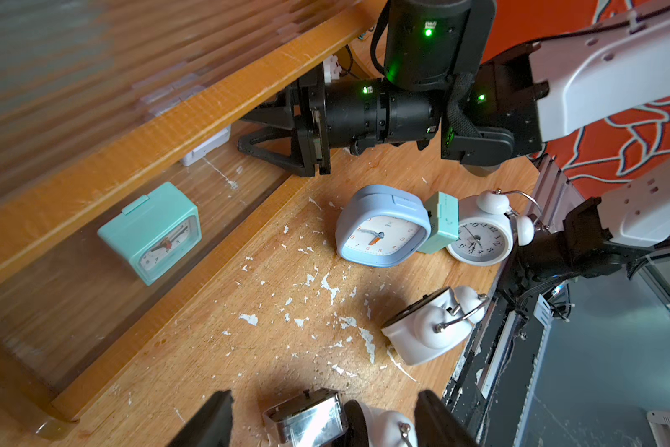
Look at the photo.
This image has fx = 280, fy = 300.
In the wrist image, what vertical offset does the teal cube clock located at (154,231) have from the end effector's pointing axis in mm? Up 5 millimeters
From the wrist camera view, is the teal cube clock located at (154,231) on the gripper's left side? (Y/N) Y
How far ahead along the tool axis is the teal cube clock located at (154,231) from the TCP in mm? 118 millimeters
